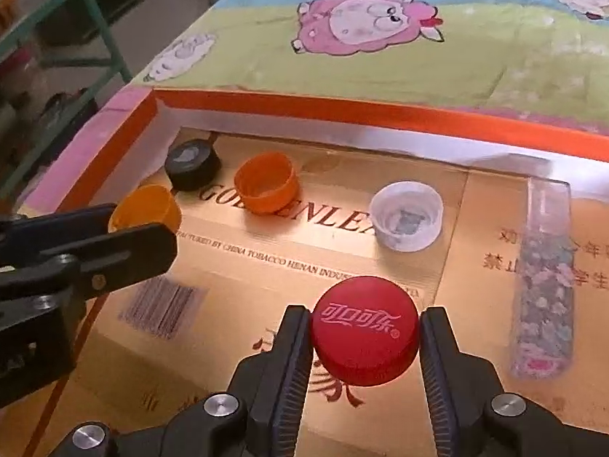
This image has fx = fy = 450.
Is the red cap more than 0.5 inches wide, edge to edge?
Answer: Yes.
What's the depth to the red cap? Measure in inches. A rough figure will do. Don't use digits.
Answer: Five inches.
